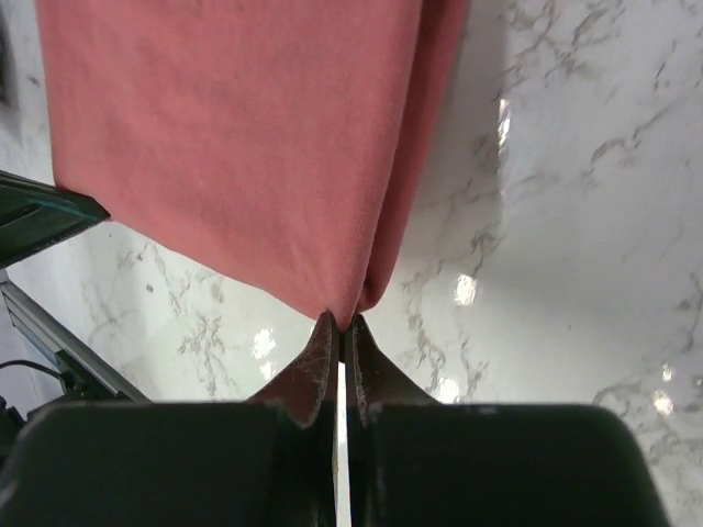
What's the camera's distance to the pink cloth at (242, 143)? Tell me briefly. The camera is 18.2 centimeters from the pink cloth at (242, 143).
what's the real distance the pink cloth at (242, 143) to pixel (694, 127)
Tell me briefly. About 15.3 centimeters, straight-line.
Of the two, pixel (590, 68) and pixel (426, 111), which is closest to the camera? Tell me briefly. Looks like pixel (590, 68).
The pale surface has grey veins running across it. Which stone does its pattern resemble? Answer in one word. Marble
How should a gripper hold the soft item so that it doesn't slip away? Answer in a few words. Pinch its edge or corner firmly.
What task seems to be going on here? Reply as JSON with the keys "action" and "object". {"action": "lifting or folding", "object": "cloth"}
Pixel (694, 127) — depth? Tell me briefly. Roughly 10.8 centimeters from the viewpoint.
